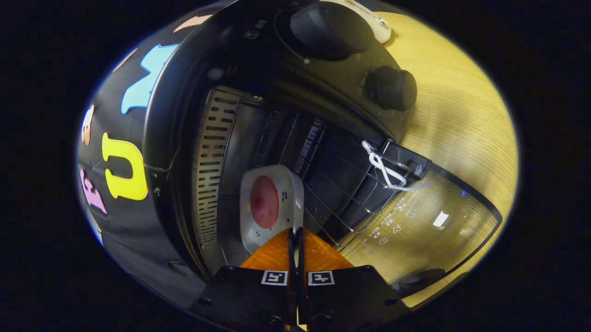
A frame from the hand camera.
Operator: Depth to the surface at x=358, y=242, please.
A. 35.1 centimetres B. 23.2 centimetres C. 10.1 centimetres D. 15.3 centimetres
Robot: D. 15.3 centimetres
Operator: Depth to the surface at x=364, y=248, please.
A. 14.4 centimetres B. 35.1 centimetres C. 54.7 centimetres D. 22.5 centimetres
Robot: A. 14.4 centimetres
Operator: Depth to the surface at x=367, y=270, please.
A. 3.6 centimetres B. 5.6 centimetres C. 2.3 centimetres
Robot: B. 5.6 centimetres
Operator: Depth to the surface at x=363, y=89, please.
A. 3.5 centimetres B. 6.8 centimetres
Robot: B. 6.8 centimetres
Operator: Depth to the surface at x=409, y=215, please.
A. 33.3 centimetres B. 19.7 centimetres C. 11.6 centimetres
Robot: C. 11.6 centimetres
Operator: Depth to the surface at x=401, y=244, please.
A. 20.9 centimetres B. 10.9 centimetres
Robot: B. 10.9 centimetres
